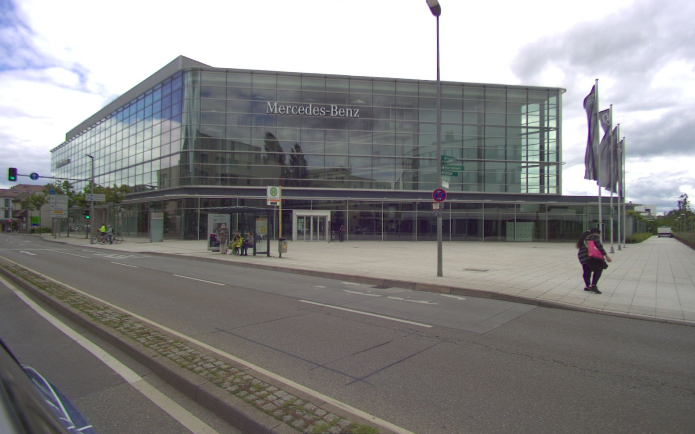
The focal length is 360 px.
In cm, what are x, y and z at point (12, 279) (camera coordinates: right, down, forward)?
(-801, 150, 876)

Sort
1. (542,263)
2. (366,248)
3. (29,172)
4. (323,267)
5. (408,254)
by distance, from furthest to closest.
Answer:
(29,172)
(366,248)
(408,254)
(542,263)
(323,267)

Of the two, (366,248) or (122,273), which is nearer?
(122,273)

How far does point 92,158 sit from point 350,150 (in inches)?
942

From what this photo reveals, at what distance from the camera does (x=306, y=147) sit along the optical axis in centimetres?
3540

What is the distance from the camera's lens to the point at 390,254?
17175mm

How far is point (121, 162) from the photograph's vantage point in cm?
4532

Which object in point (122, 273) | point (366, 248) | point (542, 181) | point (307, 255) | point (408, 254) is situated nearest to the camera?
point (122, 273)

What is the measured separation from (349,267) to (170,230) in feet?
102

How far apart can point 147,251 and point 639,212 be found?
77.0 metres

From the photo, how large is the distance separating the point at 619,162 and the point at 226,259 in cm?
2807

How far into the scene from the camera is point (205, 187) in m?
34.8

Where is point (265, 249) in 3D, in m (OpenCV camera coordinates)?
(-4.27, 1.81, 20.26)

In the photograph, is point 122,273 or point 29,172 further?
point 29,172

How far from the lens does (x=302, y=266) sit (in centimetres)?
1243

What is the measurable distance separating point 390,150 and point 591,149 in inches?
779

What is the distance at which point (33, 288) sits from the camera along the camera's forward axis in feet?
25.0

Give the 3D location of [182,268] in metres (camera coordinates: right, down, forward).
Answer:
(-5.21, 1.68, 11.81)

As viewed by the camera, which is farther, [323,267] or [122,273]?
[323,267]

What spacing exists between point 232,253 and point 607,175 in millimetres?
22479

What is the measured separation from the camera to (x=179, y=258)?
14.8 metres

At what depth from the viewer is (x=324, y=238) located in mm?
32814

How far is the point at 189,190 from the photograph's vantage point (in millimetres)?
33072
